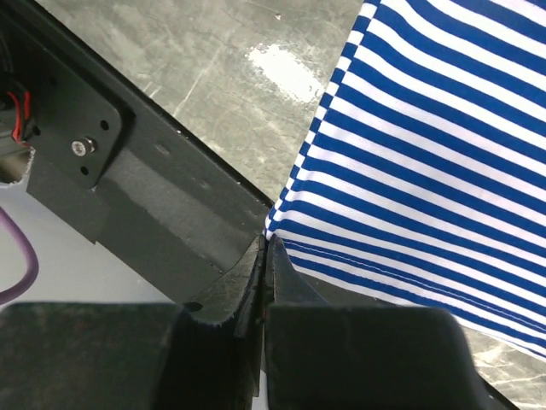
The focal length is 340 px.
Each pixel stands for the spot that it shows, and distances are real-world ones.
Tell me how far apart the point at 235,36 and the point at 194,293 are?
0.177 m

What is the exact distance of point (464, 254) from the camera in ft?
0.604

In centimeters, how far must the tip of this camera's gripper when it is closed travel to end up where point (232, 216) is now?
7.1

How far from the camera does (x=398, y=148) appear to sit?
0.552 feet

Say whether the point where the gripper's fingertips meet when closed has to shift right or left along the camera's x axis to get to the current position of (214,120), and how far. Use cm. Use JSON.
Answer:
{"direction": "left", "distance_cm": 3.2}

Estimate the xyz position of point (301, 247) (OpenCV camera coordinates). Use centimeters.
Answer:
(1.3, 2.6, 20.1)

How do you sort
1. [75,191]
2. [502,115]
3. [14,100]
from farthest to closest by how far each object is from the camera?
[75,191] > [14,100] > [502,115]

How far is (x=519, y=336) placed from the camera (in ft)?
0.640

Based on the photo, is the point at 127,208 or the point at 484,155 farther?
the point at 127,208

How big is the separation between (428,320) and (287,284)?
61mm

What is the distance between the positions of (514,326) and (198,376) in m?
0.217

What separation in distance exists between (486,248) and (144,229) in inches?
8.49

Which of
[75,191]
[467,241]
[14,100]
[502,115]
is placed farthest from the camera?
[75,191]

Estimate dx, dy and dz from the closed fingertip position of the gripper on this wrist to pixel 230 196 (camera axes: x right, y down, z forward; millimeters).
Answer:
(-25, -22, 61)

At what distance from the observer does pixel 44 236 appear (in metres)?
0.274

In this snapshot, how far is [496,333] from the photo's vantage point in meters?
0.199

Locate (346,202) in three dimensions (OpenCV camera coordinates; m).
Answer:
(0.037, 0.000, 0.186)

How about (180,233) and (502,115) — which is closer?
(502,115)

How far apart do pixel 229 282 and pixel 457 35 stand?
0.456 feet

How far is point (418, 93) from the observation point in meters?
0.155

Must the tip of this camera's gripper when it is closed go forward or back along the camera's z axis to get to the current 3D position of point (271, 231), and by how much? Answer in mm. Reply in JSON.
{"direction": "forward", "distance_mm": 50}

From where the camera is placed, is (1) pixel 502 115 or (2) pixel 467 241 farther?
(2) pixel 467 241

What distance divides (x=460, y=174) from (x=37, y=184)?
0.928 ft

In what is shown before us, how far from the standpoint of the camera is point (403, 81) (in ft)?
0.507

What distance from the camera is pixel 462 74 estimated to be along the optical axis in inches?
5.83

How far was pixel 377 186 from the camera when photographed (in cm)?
17.9

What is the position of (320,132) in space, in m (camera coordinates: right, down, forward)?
(0.021, -0.037, 0.174)
